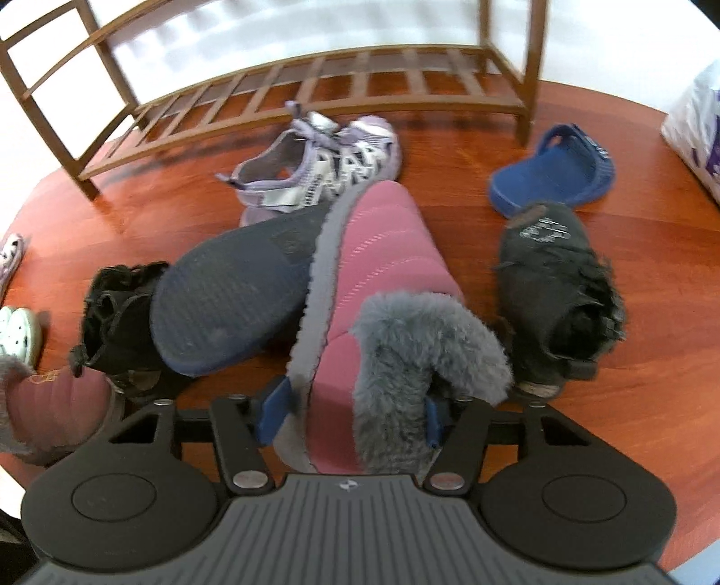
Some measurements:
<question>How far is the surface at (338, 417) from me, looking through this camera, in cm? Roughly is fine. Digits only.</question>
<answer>13</answer>
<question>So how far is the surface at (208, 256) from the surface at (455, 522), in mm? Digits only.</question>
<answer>199</answer>
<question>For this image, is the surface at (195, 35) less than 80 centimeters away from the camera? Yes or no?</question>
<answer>Yes</answer>
